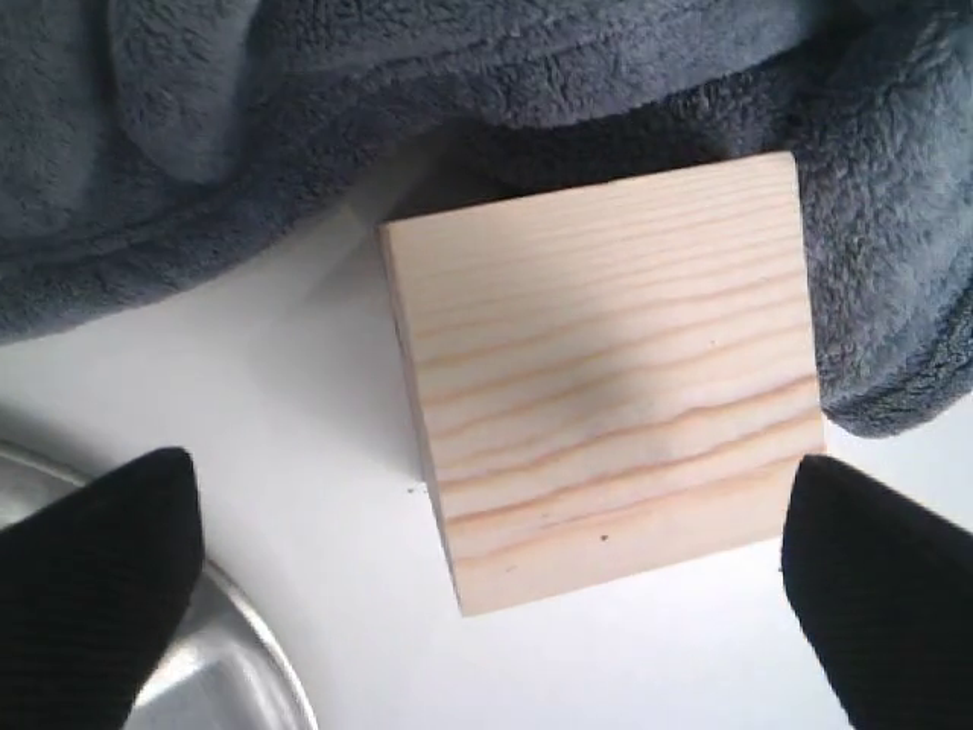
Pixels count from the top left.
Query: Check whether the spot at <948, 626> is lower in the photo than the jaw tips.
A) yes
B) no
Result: A) yes
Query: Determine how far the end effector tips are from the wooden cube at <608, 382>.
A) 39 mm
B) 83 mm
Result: A) 39 mm
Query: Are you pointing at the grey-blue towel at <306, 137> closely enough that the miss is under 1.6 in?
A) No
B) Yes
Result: A) No
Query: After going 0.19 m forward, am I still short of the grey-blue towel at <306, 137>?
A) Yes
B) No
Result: B) No
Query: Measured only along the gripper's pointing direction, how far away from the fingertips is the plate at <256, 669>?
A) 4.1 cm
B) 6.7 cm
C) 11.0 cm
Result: B) 6.7 cm
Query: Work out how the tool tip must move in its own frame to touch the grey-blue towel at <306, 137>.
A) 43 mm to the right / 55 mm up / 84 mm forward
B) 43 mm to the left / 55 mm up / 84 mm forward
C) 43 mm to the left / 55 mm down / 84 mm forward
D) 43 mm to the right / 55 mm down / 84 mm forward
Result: B) 43 mm to the left / 55 mm up / 84 mm forward
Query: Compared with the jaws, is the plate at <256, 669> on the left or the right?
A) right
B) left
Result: B) left
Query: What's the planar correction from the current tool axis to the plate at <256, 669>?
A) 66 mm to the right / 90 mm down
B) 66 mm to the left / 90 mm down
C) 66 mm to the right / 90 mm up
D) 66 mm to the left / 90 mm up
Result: B) 66 mm to the left / 90 mm down
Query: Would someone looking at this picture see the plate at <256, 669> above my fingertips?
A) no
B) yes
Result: A) no
